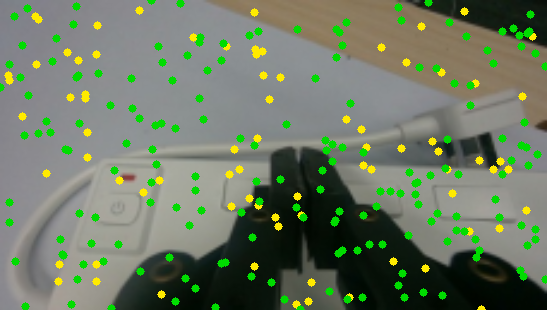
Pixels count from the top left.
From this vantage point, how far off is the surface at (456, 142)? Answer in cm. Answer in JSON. {"value_cm": 13.4}
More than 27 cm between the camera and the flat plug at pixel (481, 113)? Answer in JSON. {"value": false}
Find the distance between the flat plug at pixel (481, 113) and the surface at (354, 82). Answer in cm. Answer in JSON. {"value_cm": 7.2}
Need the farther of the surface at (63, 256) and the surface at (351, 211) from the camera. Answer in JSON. {"value": "surface at (63, 256)"}
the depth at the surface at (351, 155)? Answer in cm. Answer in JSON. {"value_cm": 15.2}
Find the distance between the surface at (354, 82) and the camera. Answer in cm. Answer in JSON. {"value_cm": 17.4}
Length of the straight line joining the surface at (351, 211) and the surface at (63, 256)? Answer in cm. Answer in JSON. {"value_cm": 14.0}
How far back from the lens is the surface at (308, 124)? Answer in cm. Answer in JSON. {"value_cm": 16.2}
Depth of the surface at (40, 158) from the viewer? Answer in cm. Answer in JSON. {"value_cm": 16.0}
